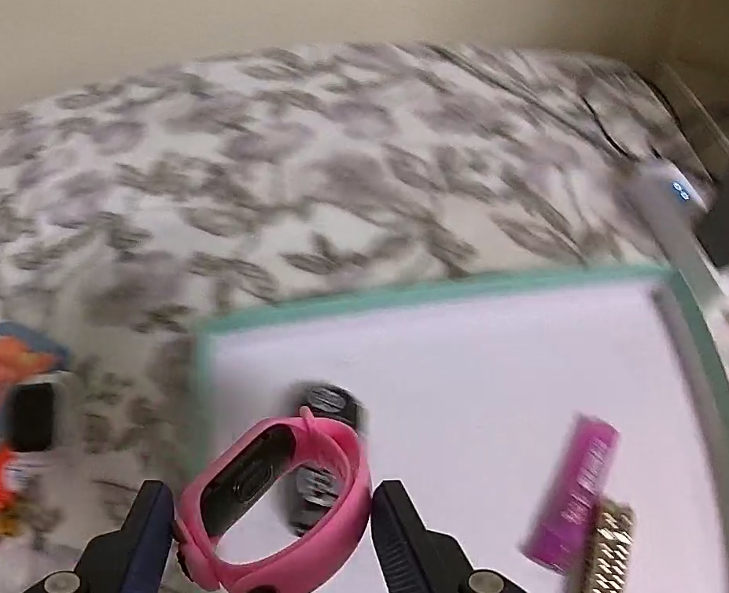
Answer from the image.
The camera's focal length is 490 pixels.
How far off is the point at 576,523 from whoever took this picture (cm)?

19.8 centimeters

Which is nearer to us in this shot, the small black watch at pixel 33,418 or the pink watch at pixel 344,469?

the pink watch

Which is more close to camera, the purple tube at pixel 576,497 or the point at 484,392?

the purple tube at pixel 576,497

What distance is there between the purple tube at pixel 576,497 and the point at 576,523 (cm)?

1.3 centimeters

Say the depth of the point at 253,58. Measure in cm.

43.3 centimeters

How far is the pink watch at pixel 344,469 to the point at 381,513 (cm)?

1.7 centimeters

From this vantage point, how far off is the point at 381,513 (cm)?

10.4 centimeters

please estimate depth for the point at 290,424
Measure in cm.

12.9 centimeters

